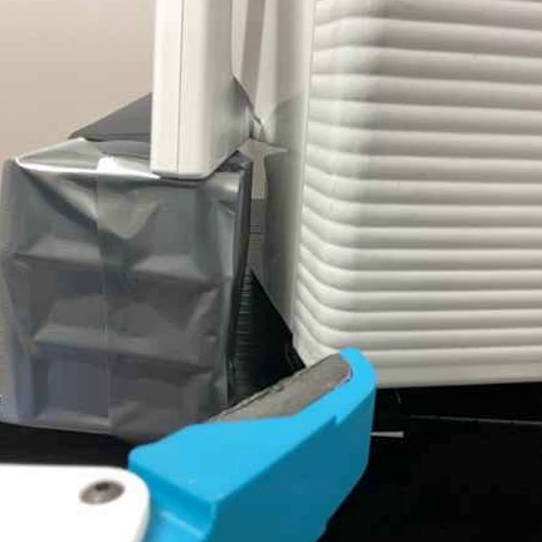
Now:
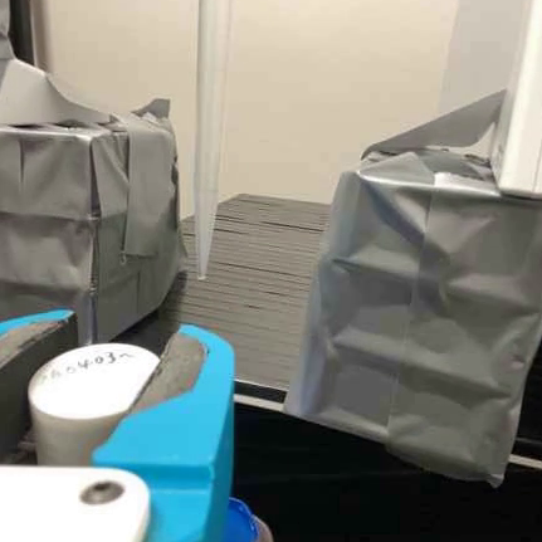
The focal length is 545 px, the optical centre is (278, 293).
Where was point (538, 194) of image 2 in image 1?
[183, 174]
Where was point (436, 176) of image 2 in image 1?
[101, 161]
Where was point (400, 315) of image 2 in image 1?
[95, 304]
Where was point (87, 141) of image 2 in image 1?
out of view
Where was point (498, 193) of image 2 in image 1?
[156, 175]
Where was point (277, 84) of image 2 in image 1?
[73, 72]
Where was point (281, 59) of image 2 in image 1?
[74, 45]
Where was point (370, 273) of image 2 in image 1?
[55, 265]
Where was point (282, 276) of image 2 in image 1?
hidden
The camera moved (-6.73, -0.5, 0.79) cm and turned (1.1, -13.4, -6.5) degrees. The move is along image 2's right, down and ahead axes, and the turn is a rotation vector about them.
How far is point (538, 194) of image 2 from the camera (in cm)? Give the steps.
Same point in image 1: (183, 174)
Lens distortion: small
With the camera's turn undone = (183, 174) rotated by (-1.1, 13.4, 6.5) degrees = (325, 183)
Parallax in x = 325 - 538 = -213 px
Pixels from centre = 325 - 278 = 47 px
Depth = (focal length * move right - pixels from centre * move ahead) / parallax = (545 * (-6.73) - 47 * 0.79) / (-213) = (-3667.85 - 37.13) / (-213) = -3704.98 / (-213) = 17.4 cm
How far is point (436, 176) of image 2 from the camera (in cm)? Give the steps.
Same point in image 1: (101, 161)
Lens distortion: small
With the camera's turn undone = (101, 161) rotated by (-1.1, 13.4, 6.5) degrees = (249, 166)
Parallax in x = 249 - 436 = -187 px
Pixels from centre = 249 - 278 = -29 px
Depth = (focal length * move right - pixels from centre * move ahead) / parallax = (545 * (-6.73) - (-29) * 0.79) / (-187) = (-3667.85 - (-22.91)) / (-187) = -3644.94 / (-187) = 19.5 cm
